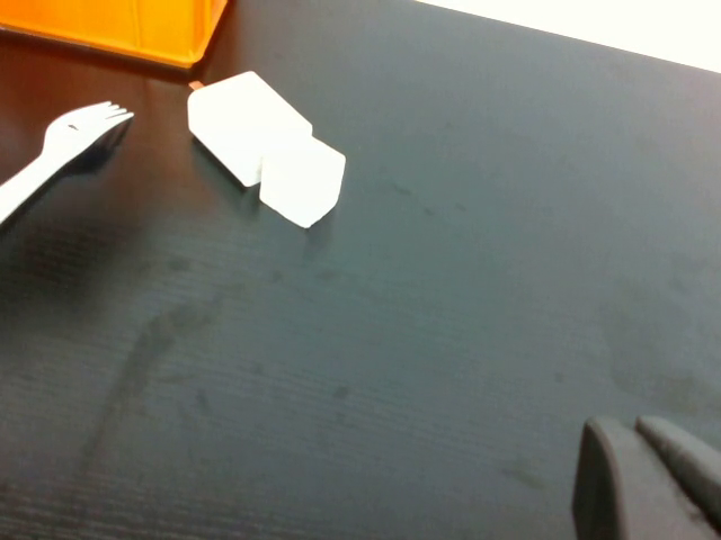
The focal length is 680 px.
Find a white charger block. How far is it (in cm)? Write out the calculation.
Pixel: (241, 118)
Endpoints: (213, 152), (274, 91)
Apparent size = √((274 - 213)² + (152 - 91)²) = 86 px
Real size ≈ 4.7 cm
Depth = focal length × real size / apparent size = 680 × 4.7 / 86 = 37.2 cm
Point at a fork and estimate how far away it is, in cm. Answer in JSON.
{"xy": [73, 132], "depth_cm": 35.4}
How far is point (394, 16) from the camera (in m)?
0.493
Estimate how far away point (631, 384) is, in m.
0.332
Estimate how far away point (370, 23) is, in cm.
48.1
